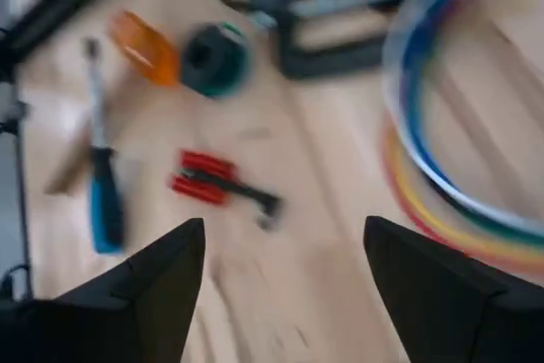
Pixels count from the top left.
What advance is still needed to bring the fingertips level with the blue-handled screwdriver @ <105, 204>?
0.233 metres.

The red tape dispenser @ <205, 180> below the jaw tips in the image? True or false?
False.

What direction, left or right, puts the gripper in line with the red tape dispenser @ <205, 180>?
Left.

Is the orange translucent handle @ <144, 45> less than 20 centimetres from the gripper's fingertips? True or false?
False.

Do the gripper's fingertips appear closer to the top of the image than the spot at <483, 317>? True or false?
True.

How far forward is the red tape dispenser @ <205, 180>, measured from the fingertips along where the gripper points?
0.206 metres.

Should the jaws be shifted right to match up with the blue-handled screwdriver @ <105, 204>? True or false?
False.

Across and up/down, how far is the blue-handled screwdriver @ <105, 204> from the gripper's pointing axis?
Left: 0.173 metres; down: 0.099 metres.

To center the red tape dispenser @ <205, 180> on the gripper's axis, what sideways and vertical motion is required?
Left: 0.057 metres; down: 0.061 metres.

